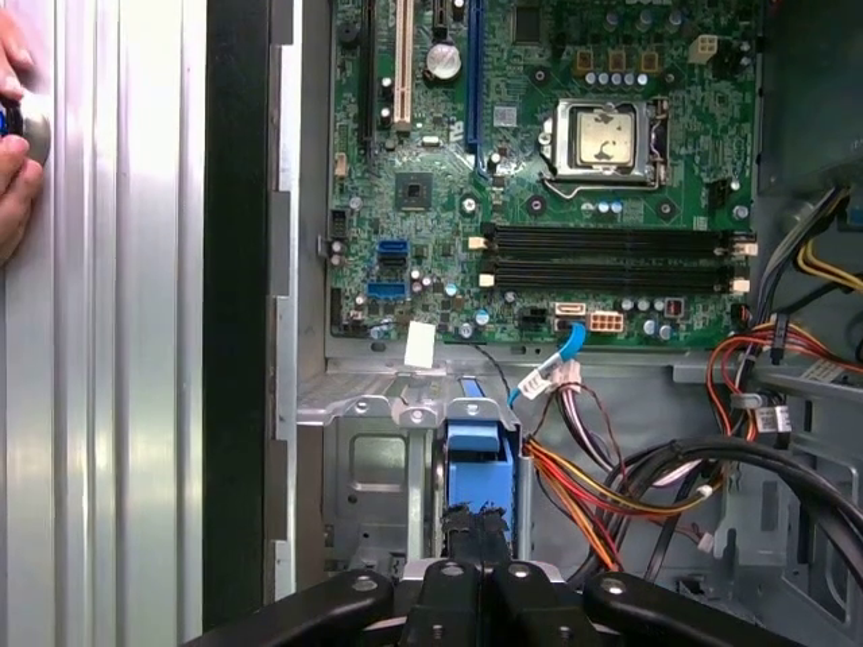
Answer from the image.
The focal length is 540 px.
### Give the CPU socket's coordinates in the camera frame, in inches, with axes x forward, y right, z down.
12.1, 3.7, -4.3

